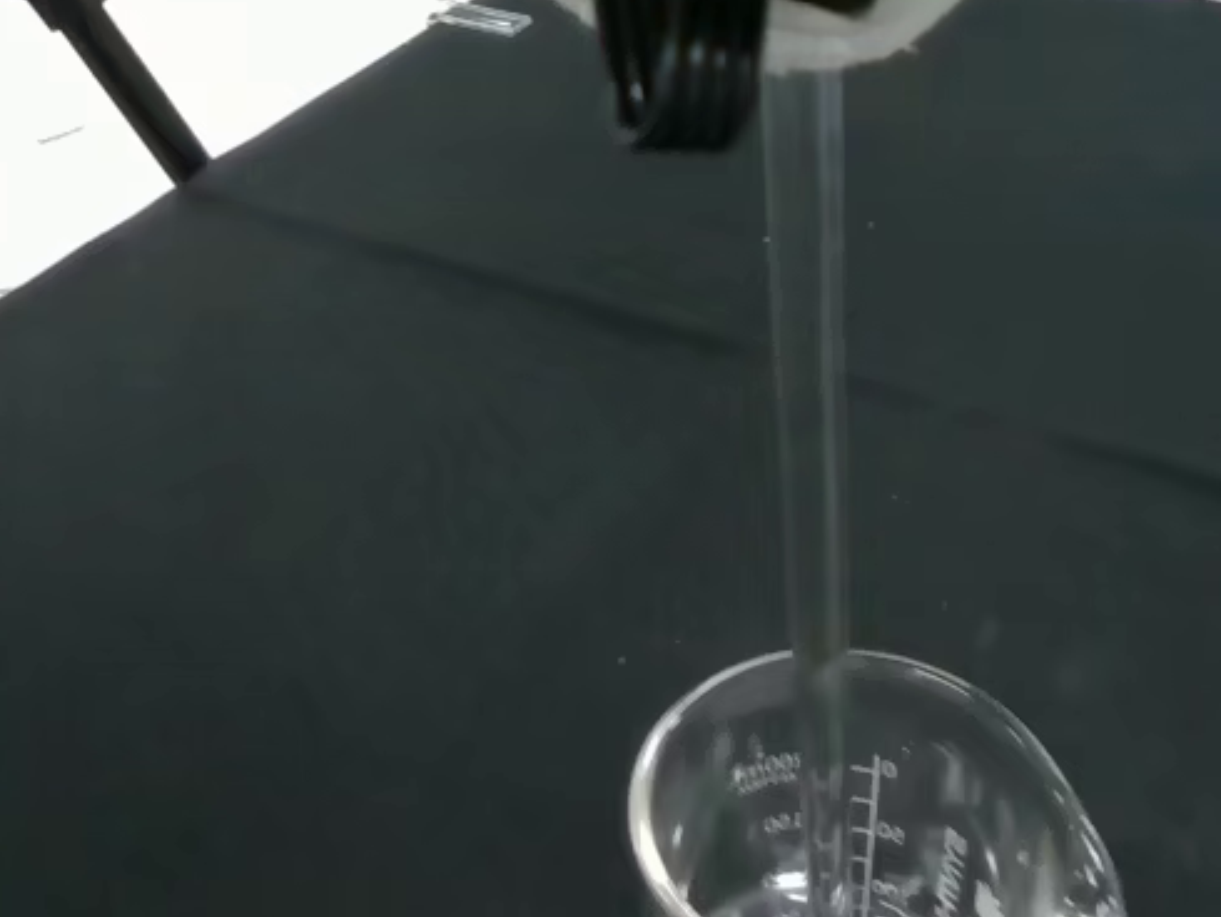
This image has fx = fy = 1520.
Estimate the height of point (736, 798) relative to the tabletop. ~72 mm
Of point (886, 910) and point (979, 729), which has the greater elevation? point (979, 729)
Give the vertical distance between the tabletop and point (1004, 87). ~0 mm
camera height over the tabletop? ~291 mm
